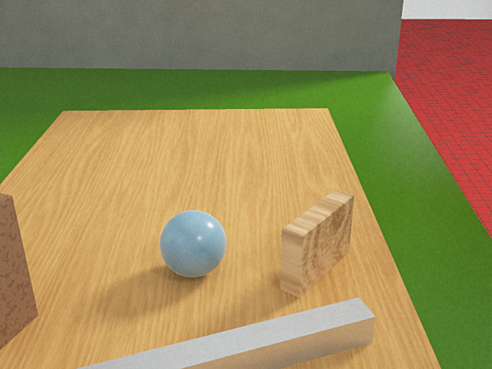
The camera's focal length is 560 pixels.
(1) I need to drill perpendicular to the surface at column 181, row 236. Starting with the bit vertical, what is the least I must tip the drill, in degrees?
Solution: 47 deg
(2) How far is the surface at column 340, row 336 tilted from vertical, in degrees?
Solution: 0 deg
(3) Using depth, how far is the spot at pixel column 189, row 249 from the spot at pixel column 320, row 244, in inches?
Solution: 3.2 in
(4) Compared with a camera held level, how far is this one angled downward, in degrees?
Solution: 27 deg
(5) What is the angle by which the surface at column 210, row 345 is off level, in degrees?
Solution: 0 deg
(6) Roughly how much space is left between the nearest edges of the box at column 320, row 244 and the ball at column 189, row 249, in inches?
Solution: 1.5 in
